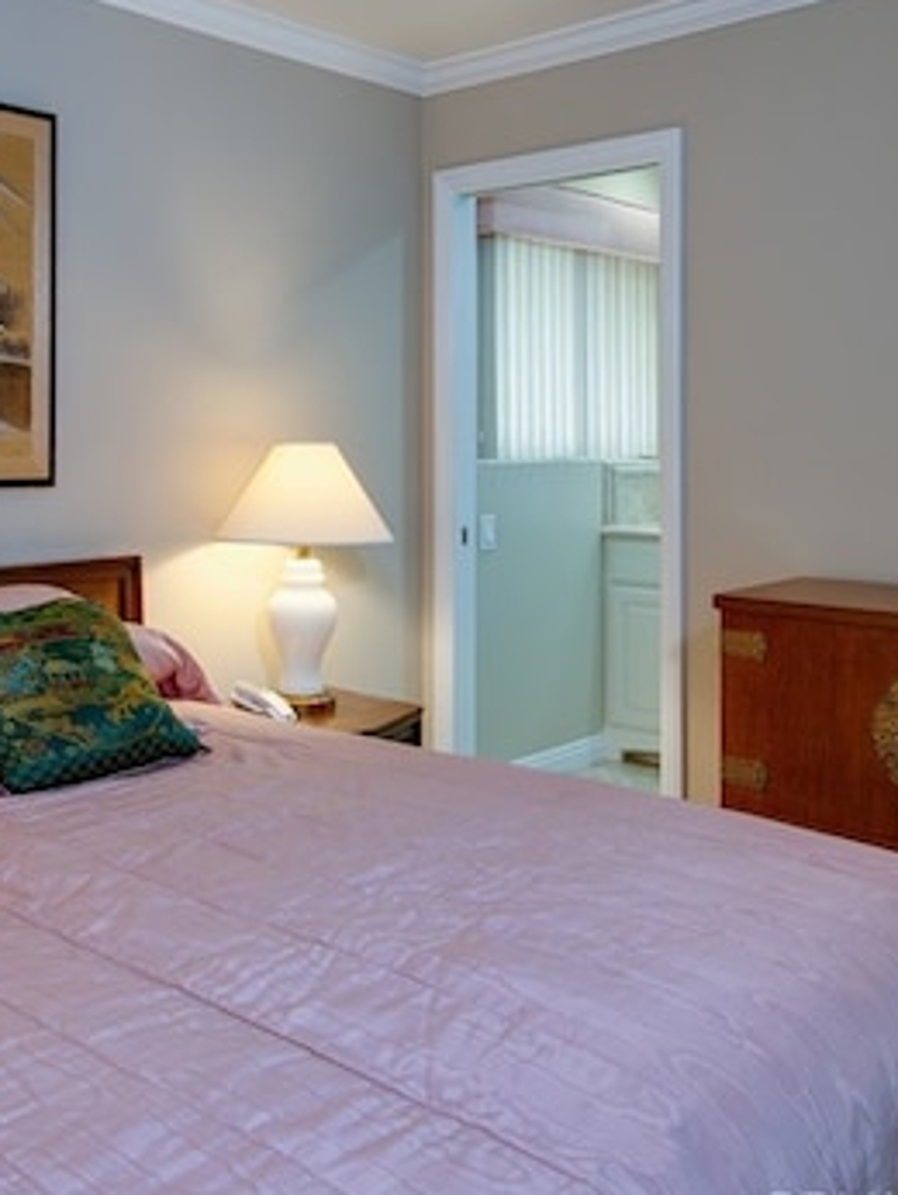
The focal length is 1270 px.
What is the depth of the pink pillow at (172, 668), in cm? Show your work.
Opposite edges: (126, 624), (219, 699)
Real size: about 28.3 cm
Size in the image = sqrt((219 - 126)^2 + (699 - 624)^2) = 119 px
Distance = focal length * real size / size in the image = 1270 * 28.3 / 119 = 302.0 cm
